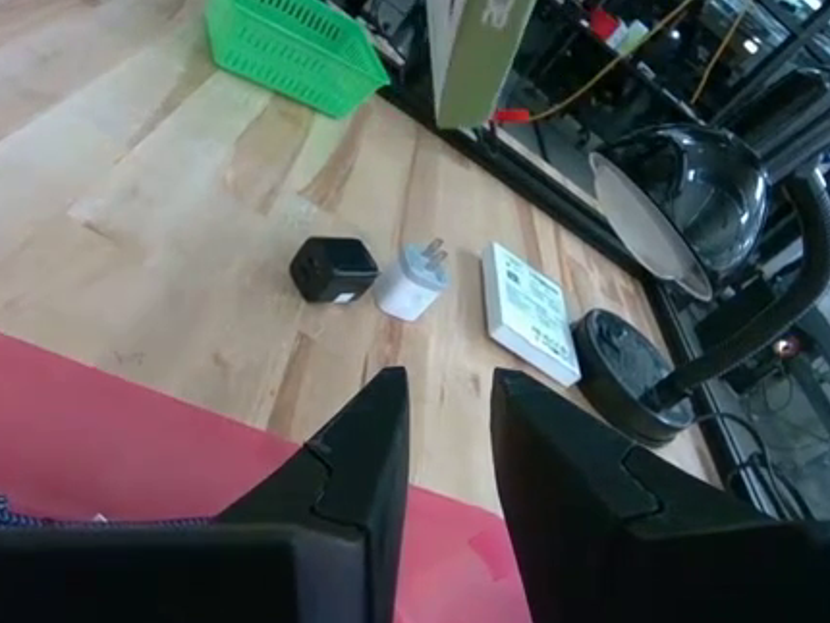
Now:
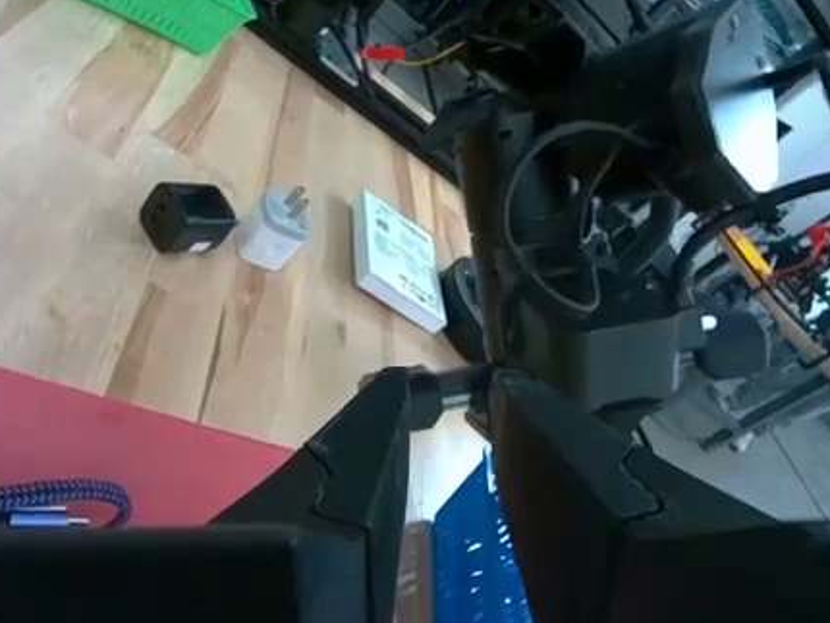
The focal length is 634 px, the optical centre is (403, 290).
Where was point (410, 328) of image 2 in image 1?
[543, 381]
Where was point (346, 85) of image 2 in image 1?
[469, 142]
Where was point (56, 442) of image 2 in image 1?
[231, 480]
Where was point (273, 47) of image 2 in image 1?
[401, 109]
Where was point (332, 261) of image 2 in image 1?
[465, 313]
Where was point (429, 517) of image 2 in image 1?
hidden
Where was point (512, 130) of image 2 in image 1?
moved
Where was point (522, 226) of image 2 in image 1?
moved
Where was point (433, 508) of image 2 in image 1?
hidden
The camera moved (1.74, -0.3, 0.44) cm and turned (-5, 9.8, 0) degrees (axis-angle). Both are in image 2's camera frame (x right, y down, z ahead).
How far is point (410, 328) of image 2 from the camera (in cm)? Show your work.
Same point in image 1: (543, 381)
Lens distortion: small
Without the rotation = (543, 381) rotated by (5, -9.8, 0) degrees = (432, 324)
Disparity in x = 432 - 410 = 22 px
Pixels from centre = 432 - 403 = 29 px
Depth = (focal length * move right - pixels from centre * move ahead) / disparity = (634 * 1.74 - 29 * 0.44) / 22 = (1103.16 - 12.76) / 22 = 1090.4 / 22 = 49.6 cm
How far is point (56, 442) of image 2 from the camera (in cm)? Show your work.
Same point in image 1: (231, 480)
Lens distortion: small
Without the rotation = (231, 480) rotated by (5, -9.8, 0) degrees = (113, 431)
Disparity in x = 113 - 56 = 57 px
Pixels from centre = 113 - 403 = -290 px
Depth = (focal length * move right - pixels from centre * move ahead) / disparity = (634 * 1.74 - (-290) * 0.44) / 57 = (1103.16 - (-127.6)) / 57 = 1230.76 / 57 = 21.6 cm
